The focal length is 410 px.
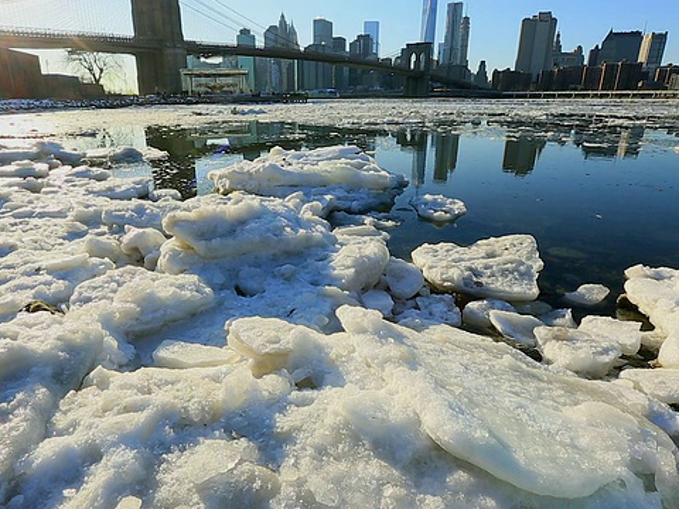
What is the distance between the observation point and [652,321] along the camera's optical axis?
2.72 metres

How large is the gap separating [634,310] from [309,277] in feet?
7.21

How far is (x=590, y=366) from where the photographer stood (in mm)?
2180

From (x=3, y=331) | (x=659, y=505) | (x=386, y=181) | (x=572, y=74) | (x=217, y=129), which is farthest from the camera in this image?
(x=572, y=74)

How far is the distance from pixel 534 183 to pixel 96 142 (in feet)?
37.0

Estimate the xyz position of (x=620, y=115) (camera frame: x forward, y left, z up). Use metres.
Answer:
(21.63, -13.83, 6.92)

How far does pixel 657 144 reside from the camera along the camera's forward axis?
1059 centimetres

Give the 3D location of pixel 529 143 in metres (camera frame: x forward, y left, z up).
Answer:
(10.94, -4.81, 2.84)

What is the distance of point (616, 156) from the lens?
9.01 meters

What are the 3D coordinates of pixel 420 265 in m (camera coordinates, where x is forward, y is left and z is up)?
(3.47, -0.66, -0.09)

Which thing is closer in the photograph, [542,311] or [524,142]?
[542,311]

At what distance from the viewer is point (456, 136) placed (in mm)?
12310

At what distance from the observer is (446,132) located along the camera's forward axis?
1349 centimetres

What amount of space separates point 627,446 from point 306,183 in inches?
201

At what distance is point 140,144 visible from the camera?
10.9 meters

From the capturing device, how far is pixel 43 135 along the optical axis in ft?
41.1

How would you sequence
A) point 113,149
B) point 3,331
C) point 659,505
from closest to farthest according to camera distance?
point 659,505, point 3,331, point 113,149

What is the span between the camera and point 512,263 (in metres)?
3.35

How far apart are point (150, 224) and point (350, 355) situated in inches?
114

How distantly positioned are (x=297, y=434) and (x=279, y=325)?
2.13 feet

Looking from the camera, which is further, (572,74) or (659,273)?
(572,74)

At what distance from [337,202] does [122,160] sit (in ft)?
18.2
